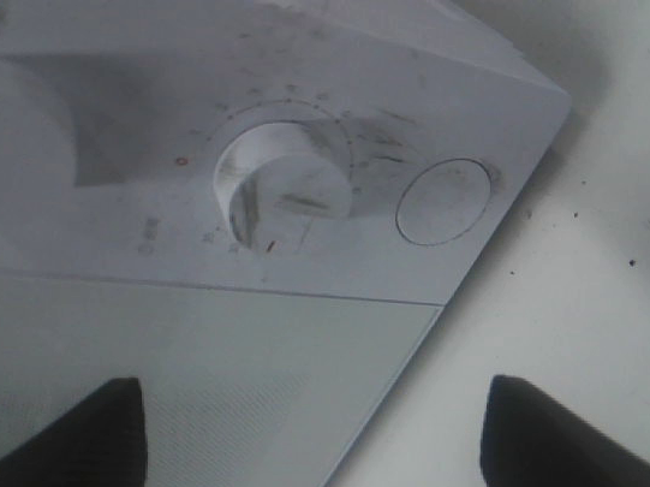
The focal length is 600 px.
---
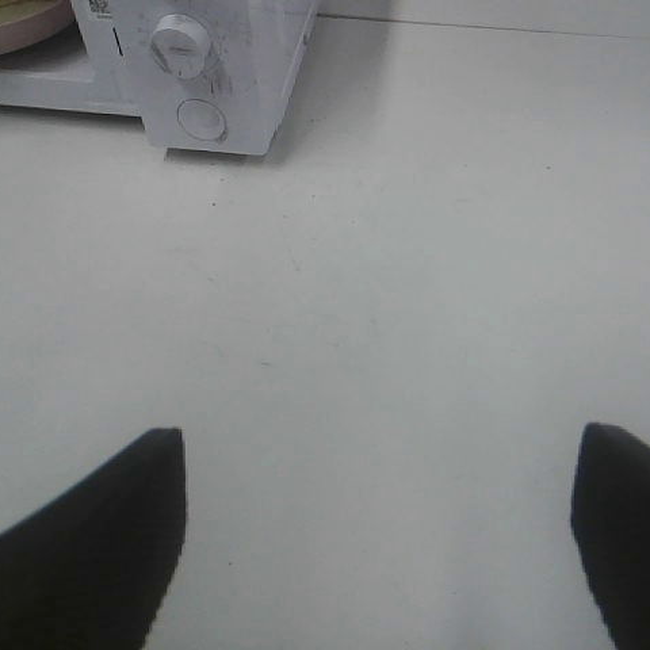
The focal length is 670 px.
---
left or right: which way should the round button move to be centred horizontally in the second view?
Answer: right
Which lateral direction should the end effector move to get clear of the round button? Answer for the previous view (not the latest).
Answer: left
